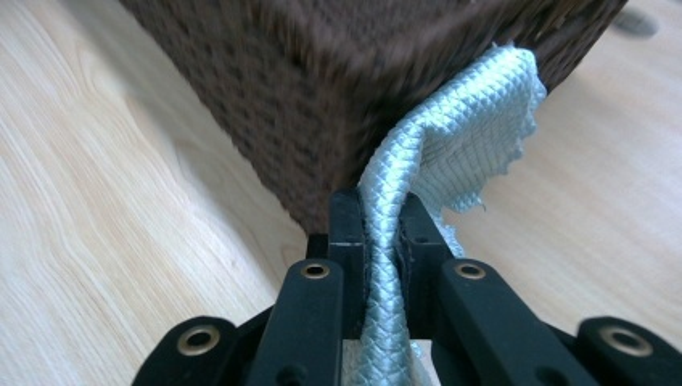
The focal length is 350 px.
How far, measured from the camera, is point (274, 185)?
0.620 feet

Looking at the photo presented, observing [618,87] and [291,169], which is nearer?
[291,169]

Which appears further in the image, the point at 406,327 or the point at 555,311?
the point at 555,311

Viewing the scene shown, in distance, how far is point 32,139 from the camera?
0.208 meters

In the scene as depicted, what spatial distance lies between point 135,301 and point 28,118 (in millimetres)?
148

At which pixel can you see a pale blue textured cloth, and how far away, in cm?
(459,121), 10.3 cm

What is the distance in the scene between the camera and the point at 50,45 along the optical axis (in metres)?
0.252

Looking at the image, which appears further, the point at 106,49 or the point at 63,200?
the point at 106,49

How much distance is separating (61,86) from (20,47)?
0.184 ft

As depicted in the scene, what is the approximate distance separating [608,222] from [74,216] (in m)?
0.302

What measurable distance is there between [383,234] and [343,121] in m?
0.038

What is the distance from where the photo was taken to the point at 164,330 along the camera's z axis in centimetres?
15.8

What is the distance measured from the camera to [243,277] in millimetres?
173

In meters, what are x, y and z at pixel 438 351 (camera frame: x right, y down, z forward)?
(0.021, 0.034, 0.075)

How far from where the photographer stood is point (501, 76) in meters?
0.107

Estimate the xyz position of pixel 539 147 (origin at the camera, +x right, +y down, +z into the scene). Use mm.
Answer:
(135, -32, 234)

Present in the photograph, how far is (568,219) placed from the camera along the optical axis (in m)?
0.205

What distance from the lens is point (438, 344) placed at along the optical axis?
7.5 centimetres
